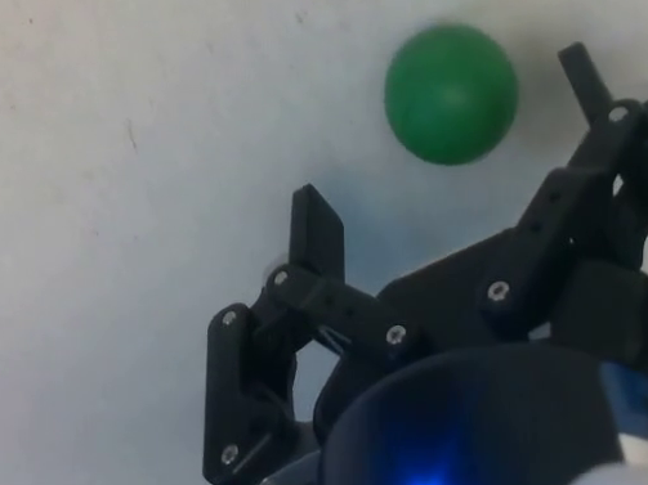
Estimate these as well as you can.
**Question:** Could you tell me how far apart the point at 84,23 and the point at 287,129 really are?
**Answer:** Approx. 78 mm.

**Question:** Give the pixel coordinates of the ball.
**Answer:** 452,93

